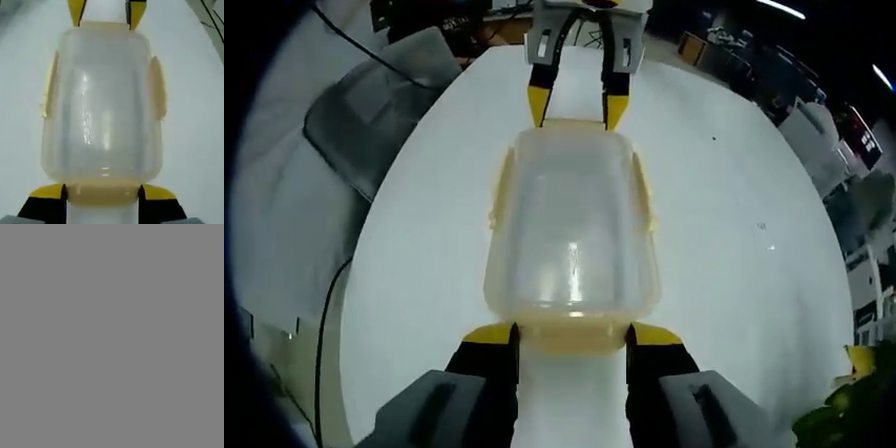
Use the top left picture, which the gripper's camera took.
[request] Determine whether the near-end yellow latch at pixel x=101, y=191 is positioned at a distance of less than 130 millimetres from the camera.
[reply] Yes
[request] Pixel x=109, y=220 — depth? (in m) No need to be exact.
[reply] 0.16
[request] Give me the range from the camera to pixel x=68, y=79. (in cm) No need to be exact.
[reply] 17
